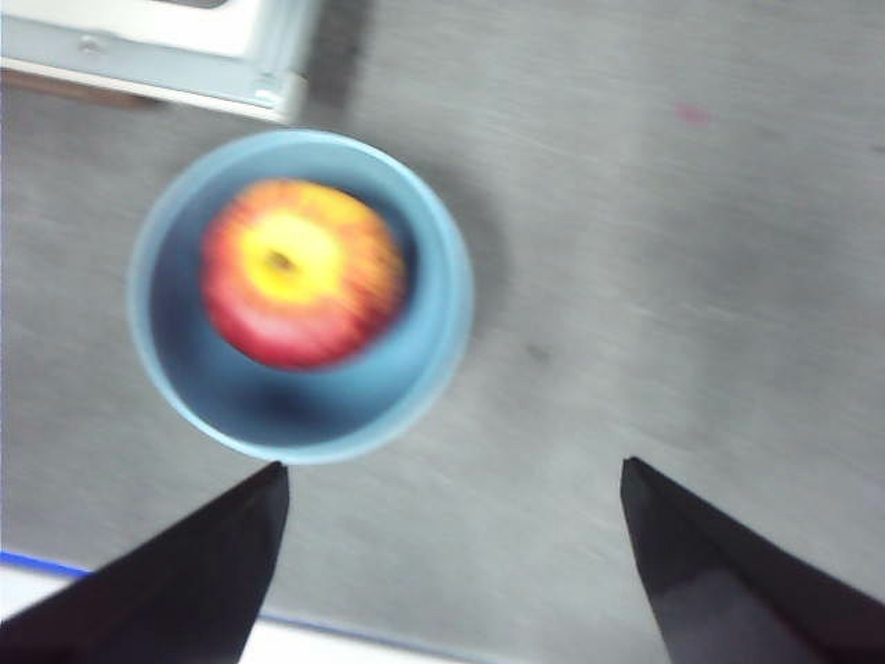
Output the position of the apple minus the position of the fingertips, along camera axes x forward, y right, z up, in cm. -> 9.4, -5.4, 4.8
